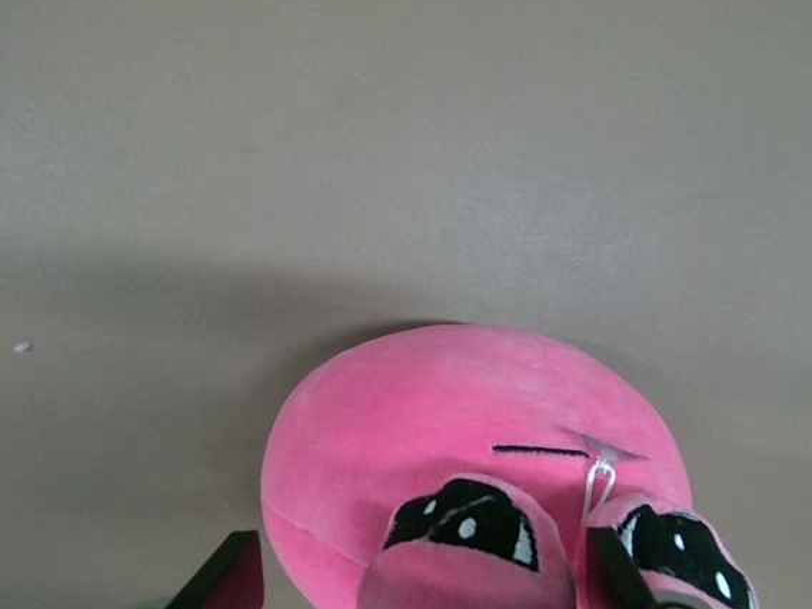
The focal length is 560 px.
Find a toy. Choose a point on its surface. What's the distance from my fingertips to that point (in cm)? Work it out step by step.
Where the fingertips would meet: at (424, 539), depth ≈ 16.4 cm
Toy: at (443, 463), depth ≈ 17.8 cm
Ahead = object depth − fingertip depth = 17.8 − 16.4 = 1.4 cm
Right of the fingertips ≈ 0.5 cm
Down from the fingertips ≈ -1.9 cm
Distance = √(ahead² + right² + down²) = √(1.4² + 0.5² + (-1.9)²) = 2.4 cm
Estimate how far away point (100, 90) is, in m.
0.265
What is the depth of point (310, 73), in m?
0.274
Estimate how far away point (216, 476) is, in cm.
29.7
